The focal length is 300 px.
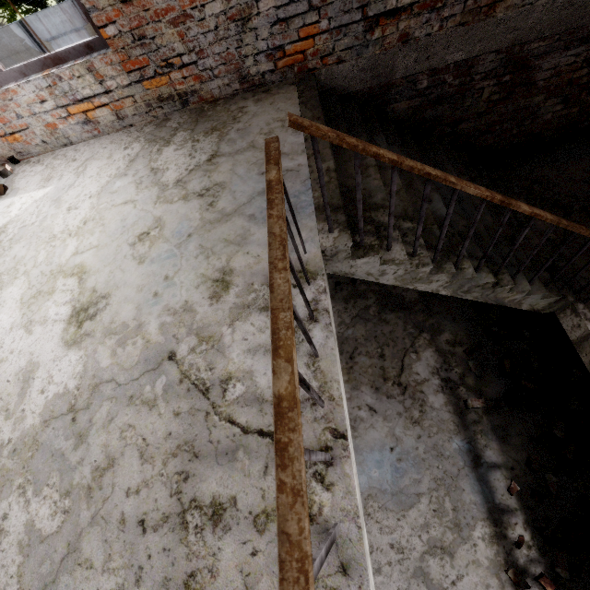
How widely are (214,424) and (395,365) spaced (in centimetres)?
395

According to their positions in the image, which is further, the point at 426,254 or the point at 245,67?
the point at 245,67

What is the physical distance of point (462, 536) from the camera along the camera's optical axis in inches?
147

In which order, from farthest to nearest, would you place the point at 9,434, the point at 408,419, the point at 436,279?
1. the point at 408,419
2. the point at 436,279
3. the point at 9,434

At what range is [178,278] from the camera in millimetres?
2197

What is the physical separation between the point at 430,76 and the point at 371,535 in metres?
5.72

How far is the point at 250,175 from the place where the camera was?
8.51 ft

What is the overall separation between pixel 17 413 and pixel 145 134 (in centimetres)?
302

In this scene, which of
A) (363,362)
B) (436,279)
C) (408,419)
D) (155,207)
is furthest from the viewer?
(363,362)

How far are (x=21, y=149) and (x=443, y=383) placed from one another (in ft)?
21.8

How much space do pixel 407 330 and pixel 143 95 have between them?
4989 mm

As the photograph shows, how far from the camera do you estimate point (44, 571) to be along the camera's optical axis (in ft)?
4.78

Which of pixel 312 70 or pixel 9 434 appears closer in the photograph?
pixel 9 434

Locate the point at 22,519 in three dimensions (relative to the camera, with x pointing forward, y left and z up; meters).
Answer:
(1.60, 1.48, -1.22)

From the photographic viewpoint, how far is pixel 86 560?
1438 mm

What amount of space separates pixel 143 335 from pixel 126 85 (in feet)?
9.51

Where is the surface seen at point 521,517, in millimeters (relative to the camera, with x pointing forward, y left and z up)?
(3693, -2833, -2787)

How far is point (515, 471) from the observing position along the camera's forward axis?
12.9ft

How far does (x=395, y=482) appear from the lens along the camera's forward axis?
13.6ft

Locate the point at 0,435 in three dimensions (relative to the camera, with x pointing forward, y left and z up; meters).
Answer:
(1.89, 1.89, -0.90)

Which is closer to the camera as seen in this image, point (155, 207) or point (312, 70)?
point (155, 207)

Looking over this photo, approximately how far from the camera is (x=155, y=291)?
2.19 meters

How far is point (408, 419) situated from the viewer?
4.49 metres
